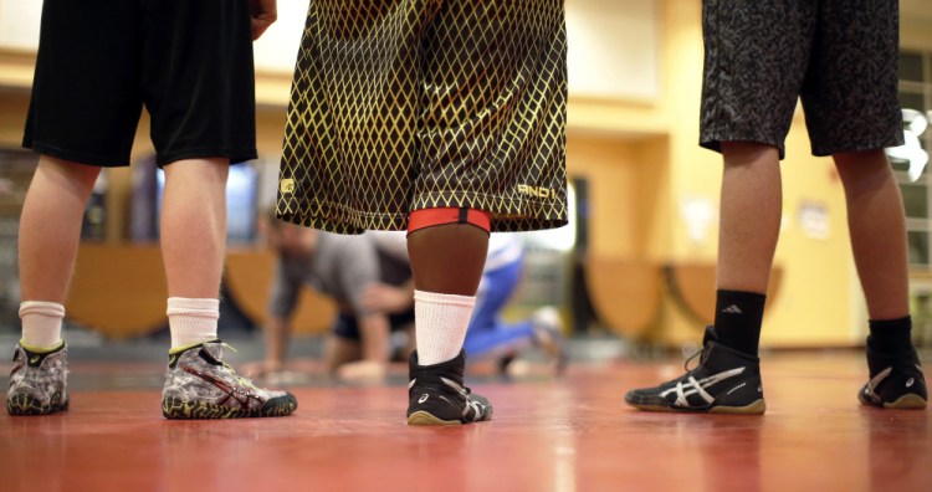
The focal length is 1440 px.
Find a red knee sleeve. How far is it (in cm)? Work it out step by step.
Pixel: (449, 218)
Endpoints: (408, 219), (491, 218)
Apparent size = √((491 - 408)² + (219 - 218)²) = 83 px
Real size ≈ 14.7 cm
Distance from the camera = focal length × real size / apparent size = 1440 × 14.7 / 83 = 255.0 cm
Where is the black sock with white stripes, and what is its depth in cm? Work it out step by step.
Pixel: (740, 319)
Endpoints: (736, 291), (743, 352)
Apparent size = √((743 - 736)² + (352 - 291)²) = 61 px
Real size ≈ 12.1 cm
Distance from the camera = focal length × real size / apparent size = 1440 × 12.1 / 61 = 285.6 cm
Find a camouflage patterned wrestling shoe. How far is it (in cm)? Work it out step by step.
Pixel: (215, 388)
Endpoints: (167, 374), (293, 410)
Apparent size = √((293 - 167)² + (410 - 374)²) = 131 px
Real size ≈ 24.8 cm
Distance from the camera = focal length × real size / apparent size = 1440 × 24.8 / 131 = 272.6 cm
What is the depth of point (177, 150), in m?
2.76
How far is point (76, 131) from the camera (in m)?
2.81
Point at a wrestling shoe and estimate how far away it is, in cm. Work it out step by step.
Pixel: (708, 384)
Endpoints: (625, 400), (759, 374)
Apparent size = √((759 - 625)² + (400 - 374)²) = 136 px
Real size ≈ 26.8 cm
Distance from the camera = focal length × real size / apparent size = 1440 × 26.8 / 136 = 283.8 cm
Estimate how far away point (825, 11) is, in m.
2.92
